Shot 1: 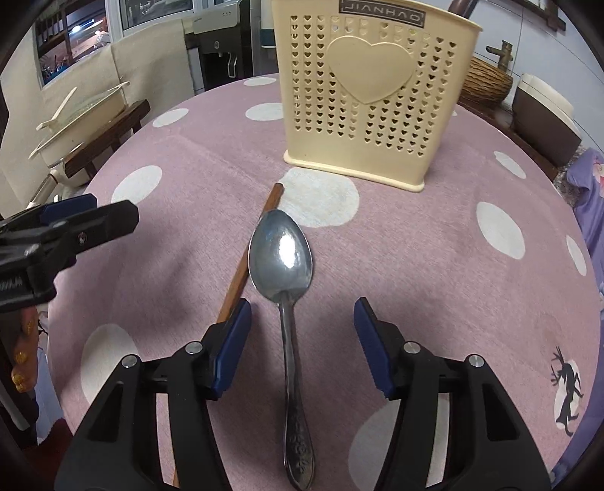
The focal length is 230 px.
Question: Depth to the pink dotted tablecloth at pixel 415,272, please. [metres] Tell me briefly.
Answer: Depth: 0.138 m.

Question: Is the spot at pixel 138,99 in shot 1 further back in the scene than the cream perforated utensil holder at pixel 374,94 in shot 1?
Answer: yes

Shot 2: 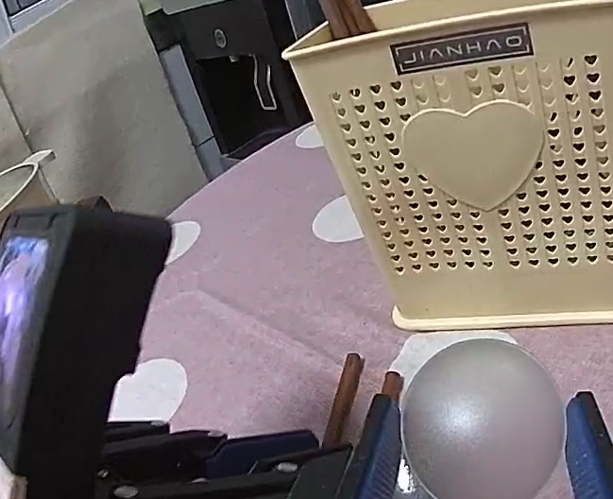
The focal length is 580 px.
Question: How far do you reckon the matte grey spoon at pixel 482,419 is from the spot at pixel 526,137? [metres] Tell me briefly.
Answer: Roughly 0.134 m in a straight line.

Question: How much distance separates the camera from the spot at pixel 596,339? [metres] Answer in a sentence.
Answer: That's 0.241 m.

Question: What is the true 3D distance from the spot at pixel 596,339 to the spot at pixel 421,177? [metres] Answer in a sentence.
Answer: I get 0.111 m.

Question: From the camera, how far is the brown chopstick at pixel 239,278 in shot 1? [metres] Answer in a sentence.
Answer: The depth is 0.135 m.

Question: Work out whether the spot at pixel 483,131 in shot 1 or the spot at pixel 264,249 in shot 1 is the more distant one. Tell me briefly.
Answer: Probably the spot at pixel 483,131 in shot 1.

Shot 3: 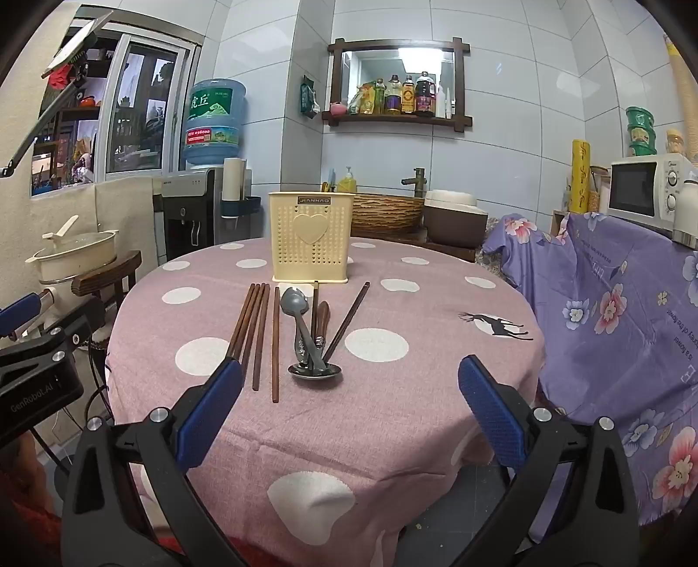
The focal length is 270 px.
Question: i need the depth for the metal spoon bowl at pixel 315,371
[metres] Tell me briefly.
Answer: 0.227 m, roughly.

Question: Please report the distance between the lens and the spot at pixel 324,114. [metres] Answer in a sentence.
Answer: It's roughly 1.228 m from the lens.

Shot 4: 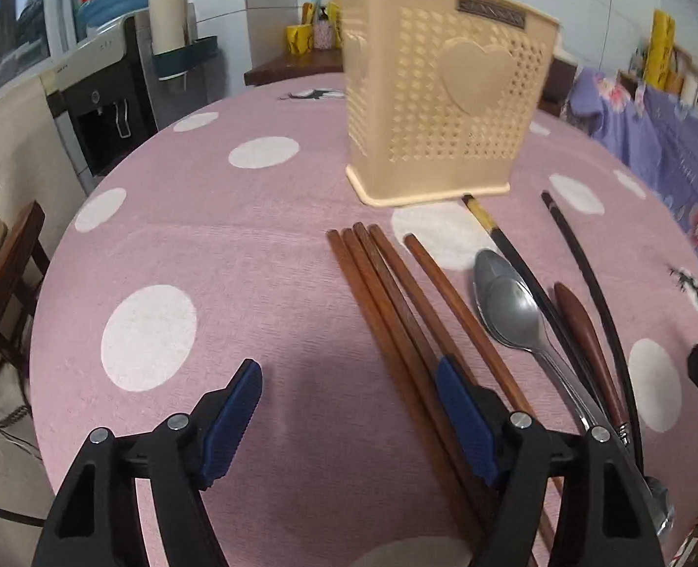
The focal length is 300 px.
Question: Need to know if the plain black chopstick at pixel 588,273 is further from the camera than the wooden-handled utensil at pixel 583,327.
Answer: yes

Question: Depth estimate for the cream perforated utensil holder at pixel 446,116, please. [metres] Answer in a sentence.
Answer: I'd estimate 0.158 m.

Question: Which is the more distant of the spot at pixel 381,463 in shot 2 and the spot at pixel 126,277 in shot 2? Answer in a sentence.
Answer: It's the spot at pixel 126,277 in shot 2.

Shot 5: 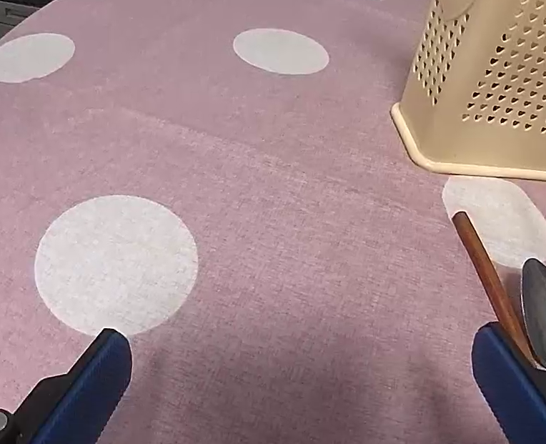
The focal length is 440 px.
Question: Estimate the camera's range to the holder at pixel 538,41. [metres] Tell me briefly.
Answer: Approximately 0.166 m.

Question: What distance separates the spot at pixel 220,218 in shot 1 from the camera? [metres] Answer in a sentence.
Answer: It's about 0.166 m away.

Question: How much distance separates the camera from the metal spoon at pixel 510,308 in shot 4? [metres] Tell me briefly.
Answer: Approximately 0.134 m.

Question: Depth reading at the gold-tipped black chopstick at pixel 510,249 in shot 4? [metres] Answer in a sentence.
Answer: It's about 0.173 m away.

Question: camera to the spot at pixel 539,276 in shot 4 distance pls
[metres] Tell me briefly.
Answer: 0.164 m, roughly.

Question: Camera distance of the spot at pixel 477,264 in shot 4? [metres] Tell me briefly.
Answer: Estimated at 0.146 m.

